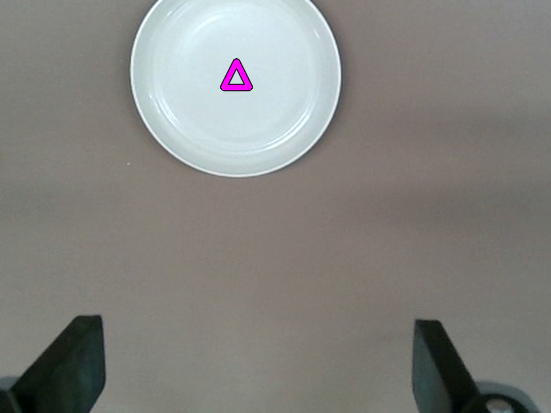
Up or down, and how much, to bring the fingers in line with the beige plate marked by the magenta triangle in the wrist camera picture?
Up: 8.2 centimetres.
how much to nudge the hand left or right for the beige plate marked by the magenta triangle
Left: 4.6 centimetres.
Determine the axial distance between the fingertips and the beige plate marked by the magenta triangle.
36.6 centimetres.
